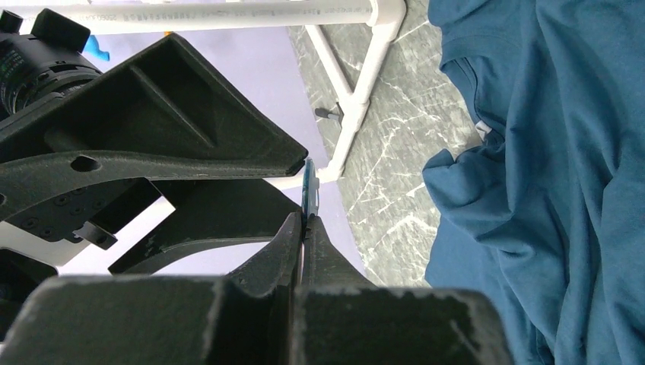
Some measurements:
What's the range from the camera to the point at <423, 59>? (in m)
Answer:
It's roughly 0.397 m from the lens.
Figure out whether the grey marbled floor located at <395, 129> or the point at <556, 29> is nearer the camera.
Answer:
The nearer one is the point at <556, 29>.
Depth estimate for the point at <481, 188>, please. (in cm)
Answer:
Around 27.8 cm.
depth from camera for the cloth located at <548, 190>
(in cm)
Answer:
The depth is 27.6 cm.
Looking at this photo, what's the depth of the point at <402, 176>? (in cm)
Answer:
49.7 cm, roughly.
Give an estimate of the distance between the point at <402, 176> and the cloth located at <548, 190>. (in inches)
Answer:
My estimate is 9.1 in.
